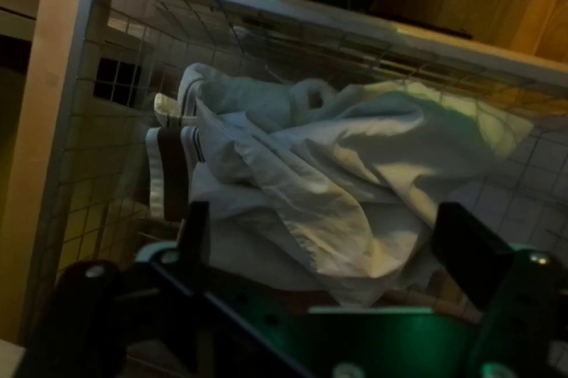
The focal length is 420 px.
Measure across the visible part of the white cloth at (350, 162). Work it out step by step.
Physical span ~ 22.4 cm
Endpoints: (339, 300), (357, 85)
Span in pixels = sqrt((357 - 339)**2 + (300 - 85)**2) = 216 px
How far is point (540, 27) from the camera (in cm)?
99.6
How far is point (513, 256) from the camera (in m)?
0.12
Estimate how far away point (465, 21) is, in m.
1.02
